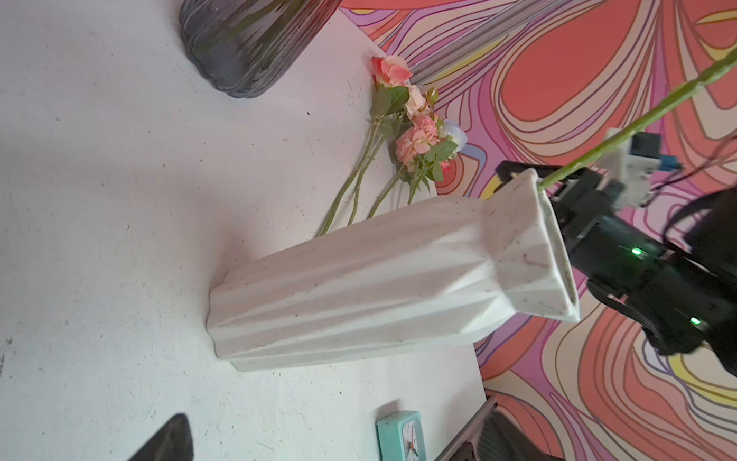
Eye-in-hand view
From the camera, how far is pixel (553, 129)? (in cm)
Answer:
76.2 centimetres
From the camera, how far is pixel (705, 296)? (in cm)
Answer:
30.2 centimetres
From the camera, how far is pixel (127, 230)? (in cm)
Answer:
23.4 centimetres
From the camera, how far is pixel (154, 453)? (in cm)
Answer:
7.3 centimetres
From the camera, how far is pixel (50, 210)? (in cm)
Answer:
19.9 centimetres
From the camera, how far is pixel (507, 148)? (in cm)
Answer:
80.5 centimetres
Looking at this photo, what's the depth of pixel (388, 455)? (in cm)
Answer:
40.0 centimetres
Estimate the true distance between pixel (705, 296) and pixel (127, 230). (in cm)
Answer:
43.8 centimetres
